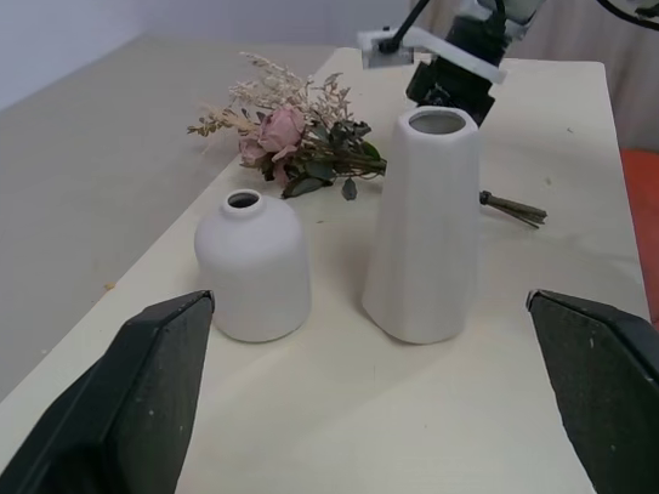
Question: Verify: width of the vases at (424, 225) > 3 centimeters? Answer yes or no.
Answer: yes

Question: Could you tell me how long the vases at (424, 225) is in the real world (centimeters)? Just the number.
Answer: 14.4

Question: From this vantage point, how far off is the vases at (424, 225) (centimeters)? Just the number.
Answer: 26.3

